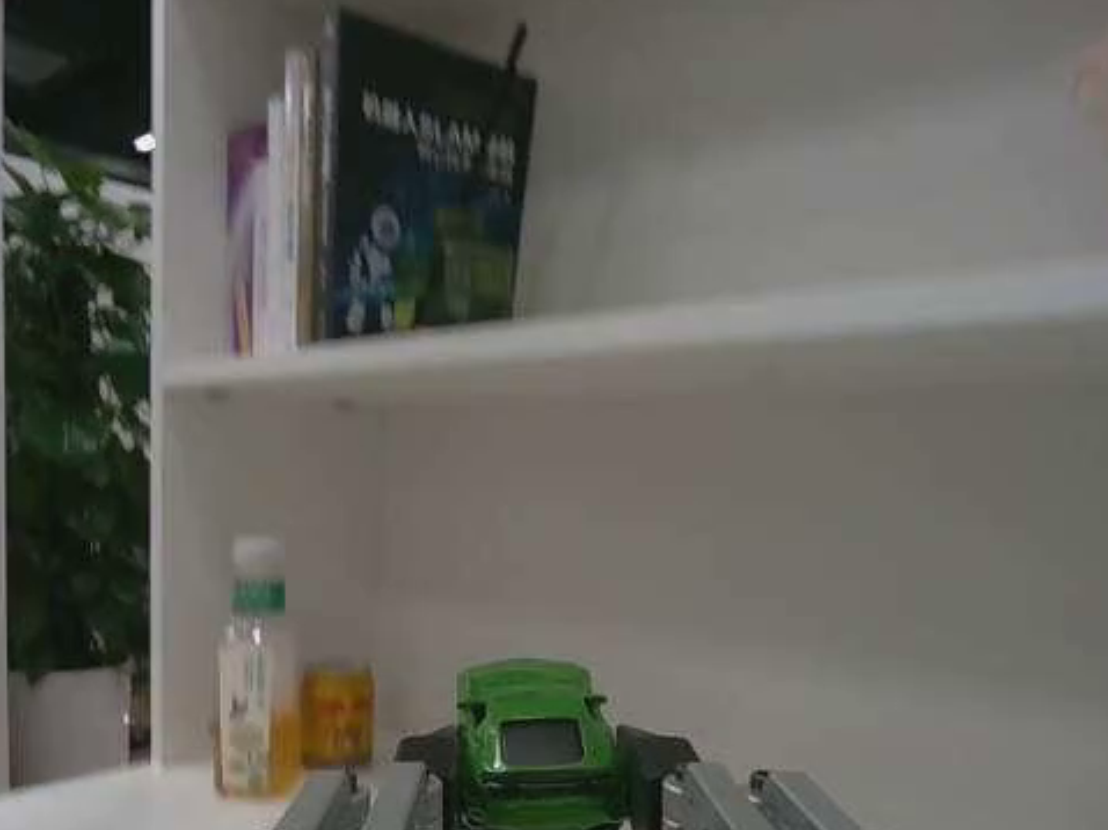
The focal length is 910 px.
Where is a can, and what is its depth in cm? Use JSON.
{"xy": [334, 687], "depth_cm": 76.5}
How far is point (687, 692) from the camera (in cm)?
69.7
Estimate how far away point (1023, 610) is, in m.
0.540
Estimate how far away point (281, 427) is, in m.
0.837
